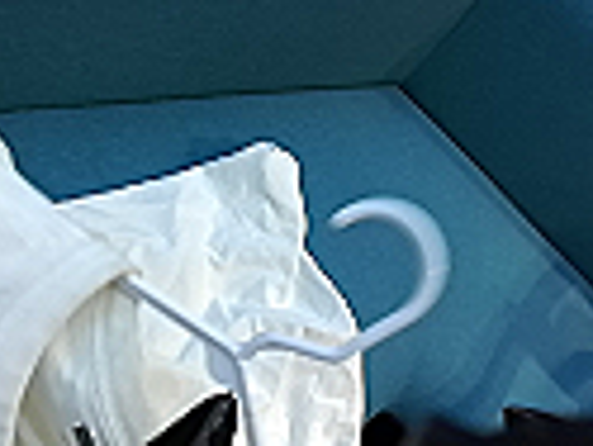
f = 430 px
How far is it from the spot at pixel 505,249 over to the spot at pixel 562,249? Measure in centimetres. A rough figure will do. Just about 18 centimetres.
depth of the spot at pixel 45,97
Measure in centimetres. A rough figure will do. Looks like 44 centimetres.
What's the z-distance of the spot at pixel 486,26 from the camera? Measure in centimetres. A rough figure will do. Roughly 72 centimetres.
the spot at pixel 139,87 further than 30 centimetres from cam yes
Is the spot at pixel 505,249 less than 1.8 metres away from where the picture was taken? yes
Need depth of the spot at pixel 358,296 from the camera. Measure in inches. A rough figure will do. Depth: 23 inches.
